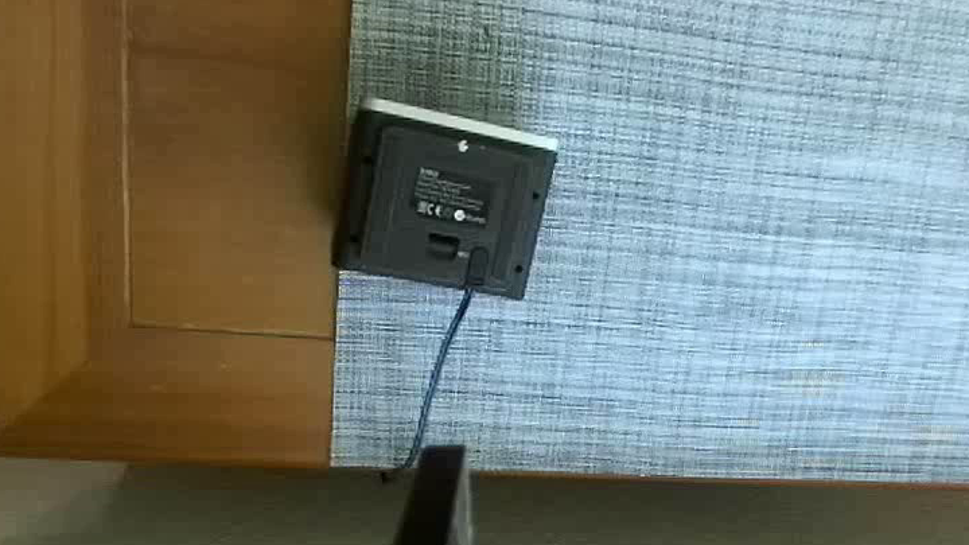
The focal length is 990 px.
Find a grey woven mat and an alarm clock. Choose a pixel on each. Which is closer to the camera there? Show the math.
Grey woven mat: at (761, 202), depth ~ 57.8 cm
Alarm clock: at (450, 202), depth ~ 48.2 cm
Depths: 48.2 < 57.8
Closer to the camera: alarm clock
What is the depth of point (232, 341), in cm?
55.0
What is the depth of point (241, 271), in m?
0.541
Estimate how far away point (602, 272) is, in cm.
57.5
